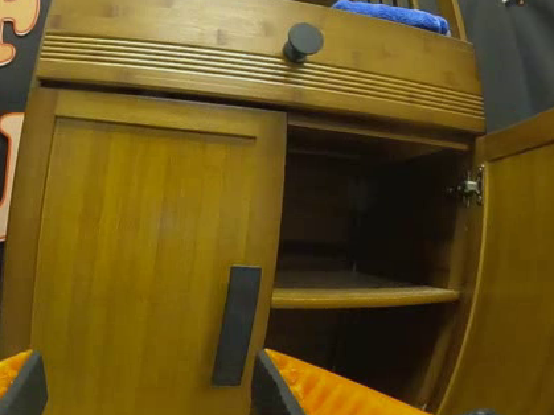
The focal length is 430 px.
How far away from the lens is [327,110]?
0.451 meters

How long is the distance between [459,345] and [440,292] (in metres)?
0.085

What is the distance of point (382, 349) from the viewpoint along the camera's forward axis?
0.674 metres

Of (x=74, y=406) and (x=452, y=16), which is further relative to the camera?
(x=452, y=16)

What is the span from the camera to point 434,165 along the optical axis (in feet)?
1.972

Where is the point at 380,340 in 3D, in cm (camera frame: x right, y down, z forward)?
(18.9, 25.8, 69.1)

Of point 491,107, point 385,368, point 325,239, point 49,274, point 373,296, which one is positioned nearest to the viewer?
point 49,274

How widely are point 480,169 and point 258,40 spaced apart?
1.068ft

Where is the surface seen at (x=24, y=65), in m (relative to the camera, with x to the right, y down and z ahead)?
(-0.494, -0.320, 0.688)

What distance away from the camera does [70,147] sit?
37.5cm

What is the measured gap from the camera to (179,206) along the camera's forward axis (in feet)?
1.352

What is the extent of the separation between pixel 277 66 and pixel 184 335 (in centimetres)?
33.6

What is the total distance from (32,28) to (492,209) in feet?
2.942

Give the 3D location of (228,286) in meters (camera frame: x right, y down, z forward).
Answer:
(-0.047, 0.093, 0.433)

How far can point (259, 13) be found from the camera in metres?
0.435

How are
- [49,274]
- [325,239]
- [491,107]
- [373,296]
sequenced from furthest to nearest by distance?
[491,107]
[325,239]
[373,296]
[49,274]

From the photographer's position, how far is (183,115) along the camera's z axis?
1.340ft

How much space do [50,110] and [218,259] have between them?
0.801 ft

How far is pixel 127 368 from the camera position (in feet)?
1.323

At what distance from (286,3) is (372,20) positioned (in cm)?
11.2

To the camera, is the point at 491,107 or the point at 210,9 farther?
the point at 491,107

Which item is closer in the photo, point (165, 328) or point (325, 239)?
point (165, 328)

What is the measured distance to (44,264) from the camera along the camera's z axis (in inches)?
14.56
